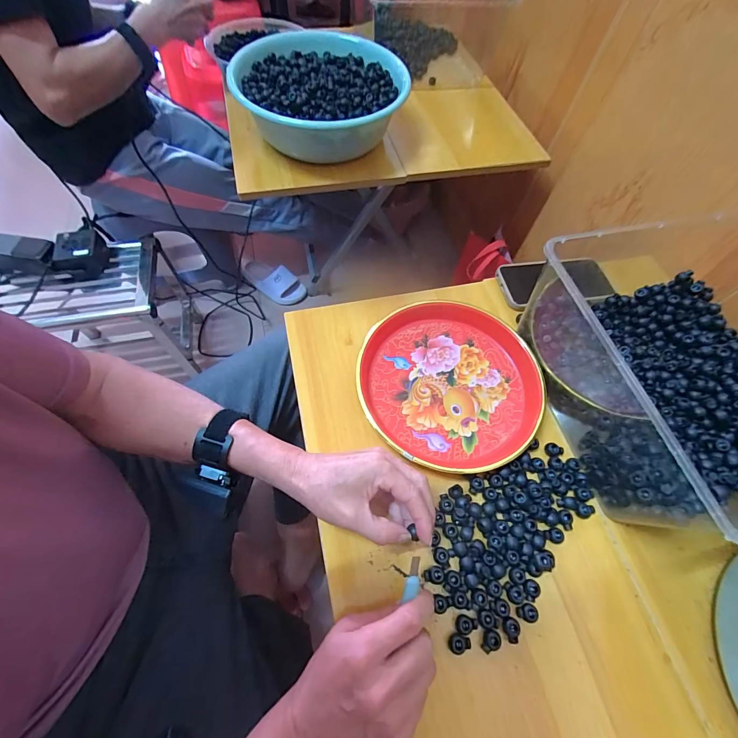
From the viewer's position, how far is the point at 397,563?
1.143ft

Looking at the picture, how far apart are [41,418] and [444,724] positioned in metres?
0.421

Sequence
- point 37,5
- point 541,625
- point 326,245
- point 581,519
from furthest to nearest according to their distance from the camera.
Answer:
point 326,245
point 37,5
point 581,519
point 541,625

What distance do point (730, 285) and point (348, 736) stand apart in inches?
24.88

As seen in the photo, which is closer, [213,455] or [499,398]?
[213,455]

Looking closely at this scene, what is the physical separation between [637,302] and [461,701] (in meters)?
0.491

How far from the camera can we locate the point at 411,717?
264 millimetres

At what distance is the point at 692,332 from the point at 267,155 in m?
0.672

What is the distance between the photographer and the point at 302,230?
3.036 ft

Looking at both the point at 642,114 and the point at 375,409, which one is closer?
the point at 375,409

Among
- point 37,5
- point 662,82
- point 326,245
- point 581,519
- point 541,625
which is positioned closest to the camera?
point 541,625

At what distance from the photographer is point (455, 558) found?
13.97 inches

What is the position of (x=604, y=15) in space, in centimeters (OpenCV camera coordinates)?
(35.5, -53.2, 52.9)

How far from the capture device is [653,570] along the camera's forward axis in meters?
0.355

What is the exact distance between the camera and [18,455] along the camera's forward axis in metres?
0.253

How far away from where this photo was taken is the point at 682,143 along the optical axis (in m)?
0.487

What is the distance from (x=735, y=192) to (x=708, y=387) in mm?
241

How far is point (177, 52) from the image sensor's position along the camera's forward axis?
2.930ft

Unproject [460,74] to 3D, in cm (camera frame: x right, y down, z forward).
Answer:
(18.4, -59.3, 70.8)

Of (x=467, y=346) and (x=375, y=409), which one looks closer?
(x=375, y=409)

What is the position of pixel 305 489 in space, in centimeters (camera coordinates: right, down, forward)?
(-5.8, 11.0, 32.2)

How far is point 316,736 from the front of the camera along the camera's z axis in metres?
0.266

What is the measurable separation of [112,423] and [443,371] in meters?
0.357
